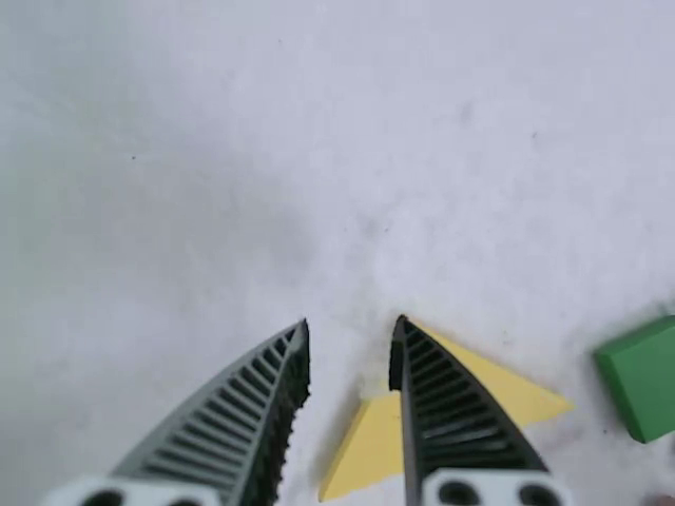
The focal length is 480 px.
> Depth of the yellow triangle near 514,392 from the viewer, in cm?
The depth is 16.8 centimetres.
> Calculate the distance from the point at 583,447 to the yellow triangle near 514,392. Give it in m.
Roughly 0.035 metres in a straight line.
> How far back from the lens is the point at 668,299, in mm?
The point at 668,299 sits about 176 millimetres away.
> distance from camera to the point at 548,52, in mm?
It's about 177 millimetres away.
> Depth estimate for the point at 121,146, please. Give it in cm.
16.8 centimetres or so.
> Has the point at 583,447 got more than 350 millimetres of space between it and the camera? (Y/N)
N
